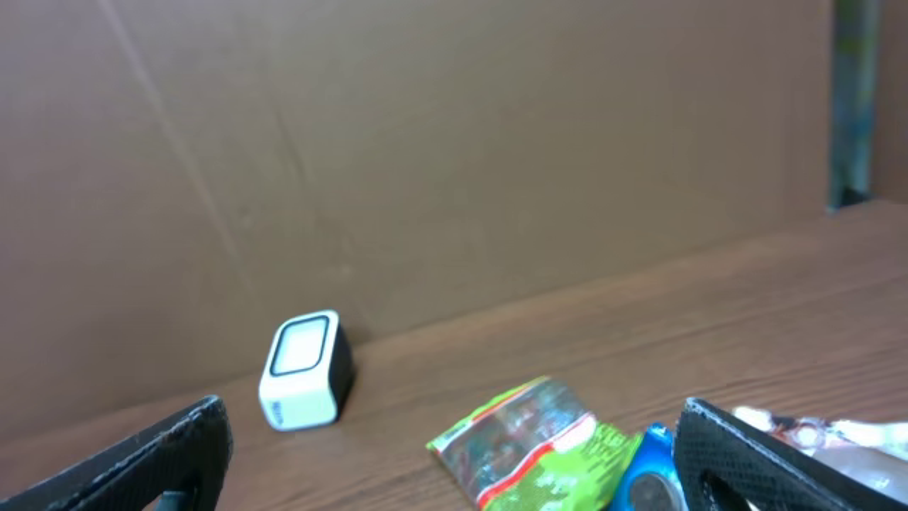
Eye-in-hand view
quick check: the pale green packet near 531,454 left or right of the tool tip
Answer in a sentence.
For alignment with the pale green packet near 531,454, the direction of travel is right.

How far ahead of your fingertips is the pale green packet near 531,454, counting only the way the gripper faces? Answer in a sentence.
Only counting the approach direction, the pale green packet near 531,454 is forward of the fingertip plane by 20.2 cm.

